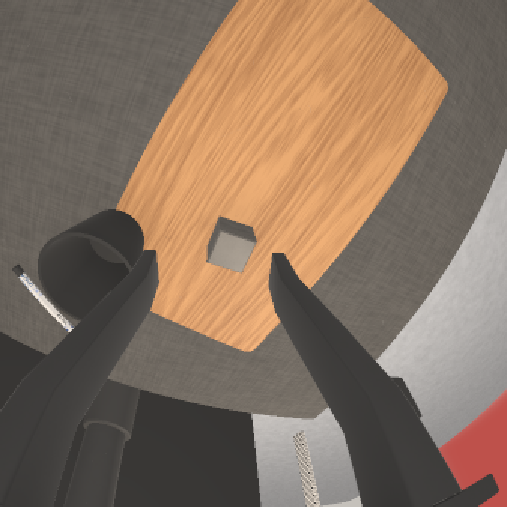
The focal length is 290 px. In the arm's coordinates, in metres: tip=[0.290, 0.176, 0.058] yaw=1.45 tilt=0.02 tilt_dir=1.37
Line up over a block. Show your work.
Block: at (230, 244)
Where the gripper would land: (213, 189)
Error right in the image ≈ 0.015 m
Error up in the image ≈ -0.036 m
Image right, in the arm's axes = (cos(yaw), sin(yaw)) = (cos(1.45), sin(1.45)) = (0.121, 0.993)
Image up, in the arm's axes = (-sin(yaw), cos(yaw)) = (-0.993, 0.121)
Move = error right * image right + error up * image up = 0.015 * (0.121, 0.993) + (-0.036) * (-0.993, 0.121) = (0.038, 0.011) m
Goal = tip + move = (0.290, 0.176) + (0.038, 0.011) = (0.328, 0.187) m
Length of the move = sqrt(0.038^2 + 0.011^2) = 0.040 m
Already lined up (within 0.02 m)? 0.040 >= 0.02, so no
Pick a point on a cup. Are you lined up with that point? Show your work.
Cup: at (88, 262)
Where the gripper would land: (213, 189)
Error right in the image ≈ -0.117 m
Error up in the image ≈ -0.066 m
Image right, in the arm's axes = (cos(yaw), sin(yaw)) = (cos(1.45), sin(1.45)) = (0.121, 0.993)
Image up, in the arm's axes = (-sin(yaw), cos(yaw)) = (-0.993, 0.121)
Move = error right * image right + error up * image up = -0.117 * (0.121, 0.993) + (-0.066) * (-0.993, 0.121) = (0.051, -0.124) m
Goal = tip + move = (0.290, 0.176) + (0.051, -0.124) = (0.341, 0.052) m
Length of the move = sqrt(0.051^2 + (-0.124)^2) = 0.134 m
Lined up (within 0.02 m)? 0.134 >= 0.02, so no
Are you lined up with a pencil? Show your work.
Pencil: at (42, 298)
Where the gripper would land: (213, 189)
Error right in the image ≈ -0.196 m
Error up in the image ≈ -0.128 m
Image right, in the arm's axes = (cos(yaw), sin(yaw)) = (cos(1.45), sin(1.45)) = (0.121, 0.993)
Image up, in the arm's axes = (-sin(yaw), cos(yaw)) = (-0.993, 0.121)
Move = error right * image right + error up * image up = -0.196 * (0.121, 0.993) + (-0.128) * (-0.993, 0.121) = (0.103, -0.210) m
Goal = tip + move = (0.290, 0.176) + (0.103, -0.210) = (0.393, -0.034) m
Length of the move = sqrt(0.103^2 + (-0.210)^2) = 0.234 m
Lined up (within 0.02 m)? 0.234 >= 0.02, so no
